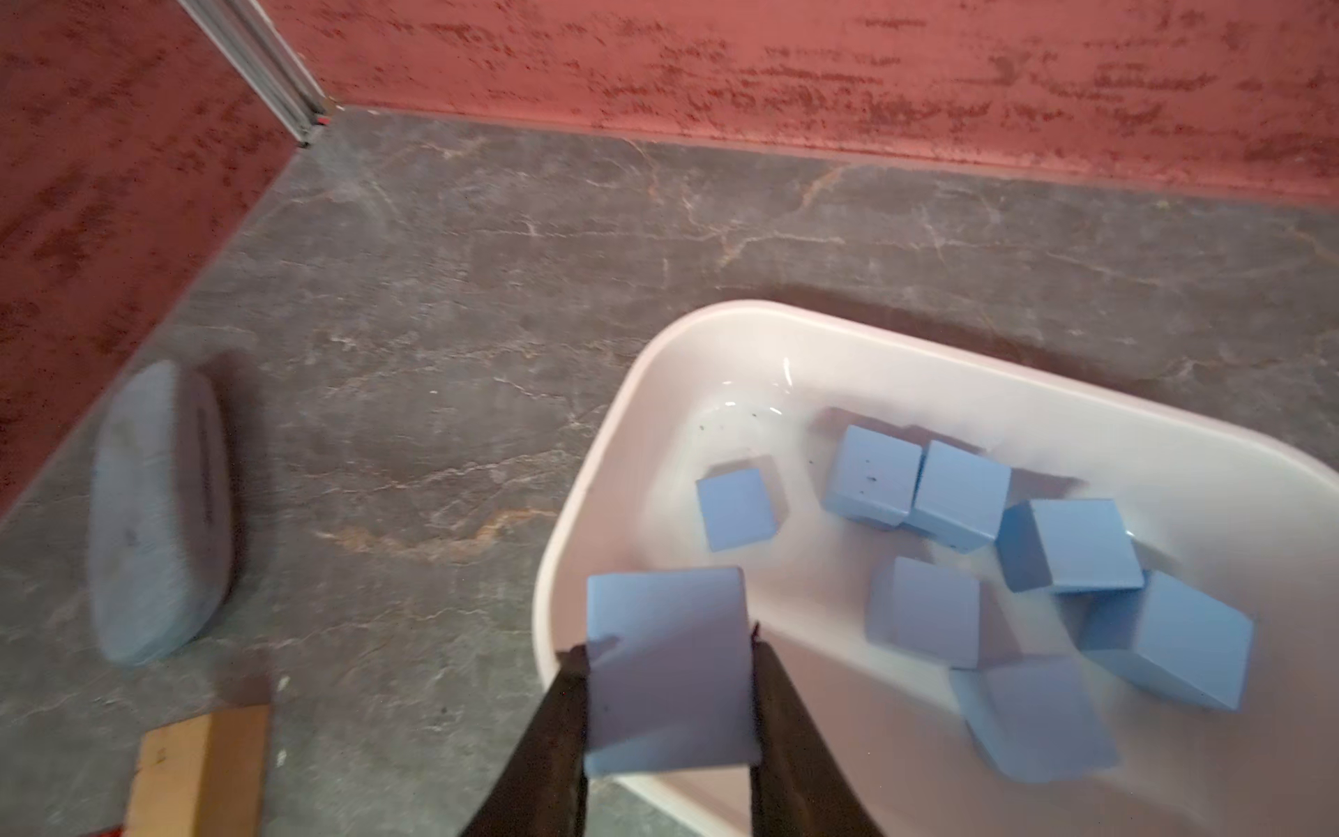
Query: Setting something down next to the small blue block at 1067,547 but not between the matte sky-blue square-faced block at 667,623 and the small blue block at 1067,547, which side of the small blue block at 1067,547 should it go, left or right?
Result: Right.
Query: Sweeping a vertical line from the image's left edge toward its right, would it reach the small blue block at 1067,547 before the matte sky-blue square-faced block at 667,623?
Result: No.
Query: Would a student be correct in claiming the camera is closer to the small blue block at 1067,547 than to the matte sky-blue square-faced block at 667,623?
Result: No.
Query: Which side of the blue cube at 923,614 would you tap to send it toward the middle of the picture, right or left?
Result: Right.
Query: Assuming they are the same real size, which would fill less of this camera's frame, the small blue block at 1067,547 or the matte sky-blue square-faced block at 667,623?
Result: The small blue block.
